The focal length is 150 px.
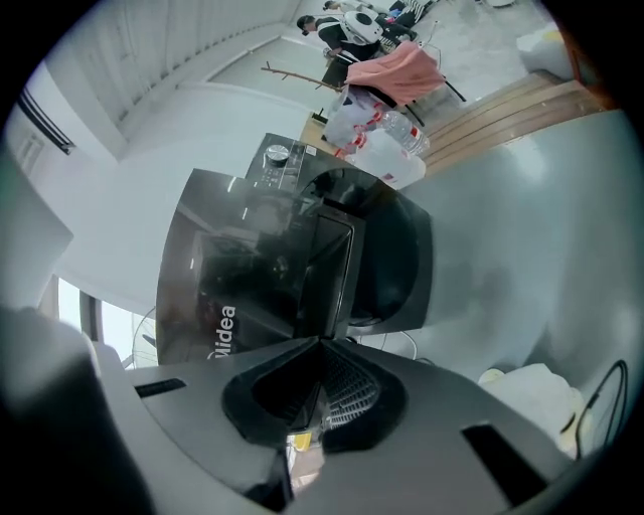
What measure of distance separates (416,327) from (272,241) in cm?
73.0

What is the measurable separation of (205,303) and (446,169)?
111.0 cm

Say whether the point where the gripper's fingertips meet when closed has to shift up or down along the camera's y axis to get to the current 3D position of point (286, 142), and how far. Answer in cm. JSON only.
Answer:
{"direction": "up", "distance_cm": 42.7}

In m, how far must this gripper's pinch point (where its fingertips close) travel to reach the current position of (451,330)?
0.737

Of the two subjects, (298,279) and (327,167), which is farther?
(327,167)

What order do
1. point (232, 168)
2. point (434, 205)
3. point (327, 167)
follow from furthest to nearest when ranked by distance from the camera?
point (232, 168) > point (434, 205) > point (327, 167)

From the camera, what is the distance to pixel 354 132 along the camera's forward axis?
1.133 m

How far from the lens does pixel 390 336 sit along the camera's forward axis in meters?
0.745

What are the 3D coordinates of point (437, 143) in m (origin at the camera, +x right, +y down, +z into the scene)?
(0.799, -0.817, 0.740)

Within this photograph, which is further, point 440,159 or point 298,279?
point 440,159

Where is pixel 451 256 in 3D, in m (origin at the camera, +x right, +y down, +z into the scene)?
(0.590, -0.019, 0.569)

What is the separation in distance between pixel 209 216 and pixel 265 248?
0.176 feet

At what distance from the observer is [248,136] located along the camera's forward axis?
1067 mm

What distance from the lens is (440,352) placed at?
51.4 cm

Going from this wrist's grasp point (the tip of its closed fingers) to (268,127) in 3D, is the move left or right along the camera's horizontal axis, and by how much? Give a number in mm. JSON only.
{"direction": "left", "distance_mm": 515}

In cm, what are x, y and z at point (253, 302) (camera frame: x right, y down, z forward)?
(-5.0, 3.0, 10.2)

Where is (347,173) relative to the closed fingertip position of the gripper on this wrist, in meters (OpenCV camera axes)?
(0.094, -0.349, 0.361)

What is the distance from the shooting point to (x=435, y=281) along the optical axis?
0.613m

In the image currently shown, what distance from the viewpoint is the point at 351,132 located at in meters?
1.148

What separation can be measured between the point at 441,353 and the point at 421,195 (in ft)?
2.752

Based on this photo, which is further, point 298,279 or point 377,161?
point 377,161

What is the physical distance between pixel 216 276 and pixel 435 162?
4.009 feet

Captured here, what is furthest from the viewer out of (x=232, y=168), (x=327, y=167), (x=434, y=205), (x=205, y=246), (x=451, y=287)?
(x=232, y=168)

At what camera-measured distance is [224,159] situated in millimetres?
983

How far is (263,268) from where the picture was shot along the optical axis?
10.5 centimetres

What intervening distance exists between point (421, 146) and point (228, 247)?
1349 millimetres

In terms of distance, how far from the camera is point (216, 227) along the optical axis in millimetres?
101
